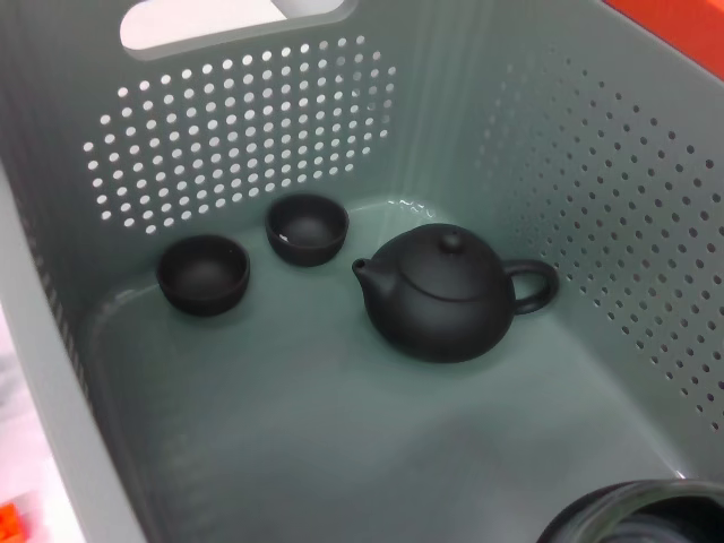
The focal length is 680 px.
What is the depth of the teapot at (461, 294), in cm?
36.2
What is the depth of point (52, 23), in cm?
26.0
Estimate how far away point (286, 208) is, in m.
0.401
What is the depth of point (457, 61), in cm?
37.9
